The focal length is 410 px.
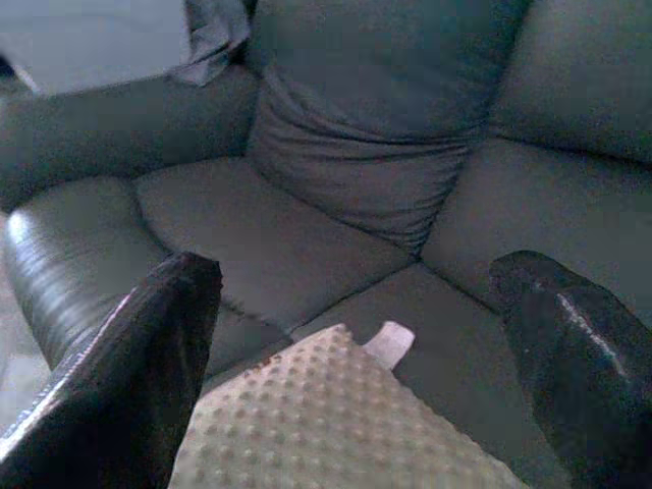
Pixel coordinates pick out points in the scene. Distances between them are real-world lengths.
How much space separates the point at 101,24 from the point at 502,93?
78.7cm

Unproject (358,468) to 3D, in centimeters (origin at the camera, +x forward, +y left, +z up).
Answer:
(35.5, -2.6, -19.5)

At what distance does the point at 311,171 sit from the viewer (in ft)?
2.76

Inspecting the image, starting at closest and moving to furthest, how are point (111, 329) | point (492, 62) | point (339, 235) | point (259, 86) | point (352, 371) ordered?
point (111, 329) → point (352, 371) → point (492, 62) → point (339, 235) → point (259, 86)

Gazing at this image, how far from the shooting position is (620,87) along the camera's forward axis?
51.8 centimetres

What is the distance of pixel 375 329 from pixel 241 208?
383mm

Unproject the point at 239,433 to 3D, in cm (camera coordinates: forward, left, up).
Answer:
(36.0, 7.6, -16.7)

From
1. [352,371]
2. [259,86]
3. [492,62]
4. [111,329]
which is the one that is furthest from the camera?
[259,86]

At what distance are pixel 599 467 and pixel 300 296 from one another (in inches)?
22.61

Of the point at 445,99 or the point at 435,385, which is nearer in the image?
the point at 435,385

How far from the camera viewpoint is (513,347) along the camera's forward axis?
93mm

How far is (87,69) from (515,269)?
1.01 meters

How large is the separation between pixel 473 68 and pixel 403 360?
45.9 cm

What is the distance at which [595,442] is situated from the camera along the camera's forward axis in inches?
2.63

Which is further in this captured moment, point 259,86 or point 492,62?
point 259,86

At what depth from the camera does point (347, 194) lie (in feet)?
2.63

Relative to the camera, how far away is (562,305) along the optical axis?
7.4 centimetres

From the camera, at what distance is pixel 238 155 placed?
3.330 ft

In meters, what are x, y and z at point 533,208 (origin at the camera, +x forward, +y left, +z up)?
(0.612, -0.303, 0.047)

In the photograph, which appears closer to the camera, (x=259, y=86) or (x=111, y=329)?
(x=111, y=329)

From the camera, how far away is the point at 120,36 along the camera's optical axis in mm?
874

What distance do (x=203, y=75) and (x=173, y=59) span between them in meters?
0.07

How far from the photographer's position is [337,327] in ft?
1.69
